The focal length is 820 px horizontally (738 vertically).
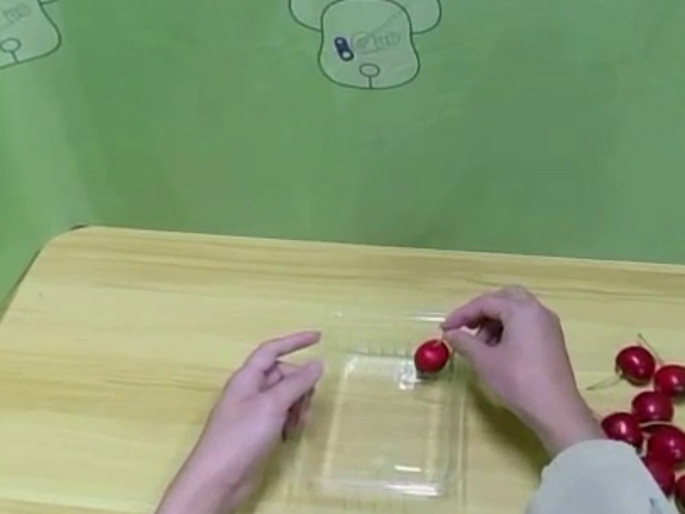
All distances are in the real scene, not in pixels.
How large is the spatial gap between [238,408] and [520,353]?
21.2 cm

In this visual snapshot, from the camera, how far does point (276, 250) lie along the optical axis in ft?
2.846

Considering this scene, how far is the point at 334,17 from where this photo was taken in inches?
25.62

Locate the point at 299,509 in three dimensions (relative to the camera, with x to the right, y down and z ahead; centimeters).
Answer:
(-2.9, 20.4, 65.3)

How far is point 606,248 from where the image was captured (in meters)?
0.826

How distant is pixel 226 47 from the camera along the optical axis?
2.279ft

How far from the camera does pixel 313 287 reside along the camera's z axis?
0.831 m

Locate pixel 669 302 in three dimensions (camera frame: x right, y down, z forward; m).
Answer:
(0.298, 0.046, 0.736)

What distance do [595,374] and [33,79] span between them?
579 mm

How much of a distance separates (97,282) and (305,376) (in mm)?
295

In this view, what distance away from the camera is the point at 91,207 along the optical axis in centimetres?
88.3

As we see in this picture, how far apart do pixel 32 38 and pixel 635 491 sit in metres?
0.616

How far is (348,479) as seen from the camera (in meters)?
0.667

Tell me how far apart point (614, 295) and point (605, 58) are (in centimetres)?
24.5

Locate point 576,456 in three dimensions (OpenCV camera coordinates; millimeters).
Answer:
(151, 140, 540)

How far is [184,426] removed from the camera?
0.725m

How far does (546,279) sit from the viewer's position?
30.35 inches
